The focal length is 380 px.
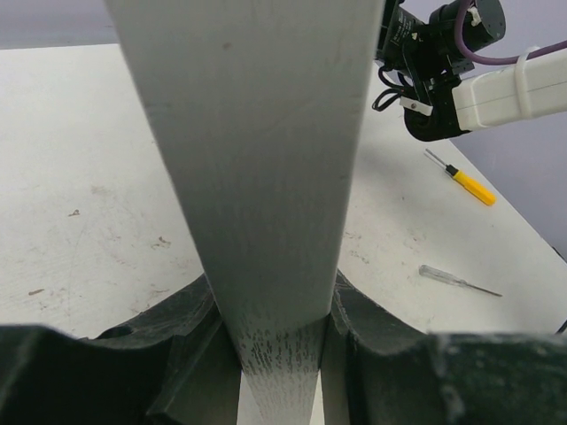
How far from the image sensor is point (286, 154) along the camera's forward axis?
61 millimetres

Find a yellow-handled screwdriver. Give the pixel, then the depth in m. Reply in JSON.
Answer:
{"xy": [470, 185], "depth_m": 0.654}

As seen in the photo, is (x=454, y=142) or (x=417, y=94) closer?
(x=417, y=94)

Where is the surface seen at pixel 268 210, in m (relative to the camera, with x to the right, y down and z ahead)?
(-0.003, 0.000, 0.068)

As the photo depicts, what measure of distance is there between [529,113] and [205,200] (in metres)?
0.402

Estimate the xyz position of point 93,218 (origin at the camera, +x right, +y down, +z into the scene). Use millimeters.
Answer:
(-205, 6, 417)

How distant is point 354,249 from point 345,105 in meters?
0.464

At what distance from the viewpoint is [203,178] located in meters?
0.063

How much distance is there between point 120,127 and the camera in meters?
0.500

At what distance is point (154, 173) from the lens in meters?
0.476

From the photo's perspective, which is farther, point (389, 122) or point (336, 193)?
point (389, 122)

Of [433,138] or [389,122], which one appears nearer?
[433,138]

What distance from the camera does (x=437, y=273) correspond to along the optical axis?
0.524 metres

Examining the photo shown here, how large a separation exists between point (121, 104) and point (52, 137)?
10.3cm

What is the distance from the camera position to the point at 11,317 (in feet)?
1.112

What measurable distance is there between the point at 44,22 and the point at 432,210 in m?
0.639

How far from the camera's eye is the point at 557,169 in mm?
653

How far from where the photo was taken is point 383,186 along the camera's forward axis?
59.7cm
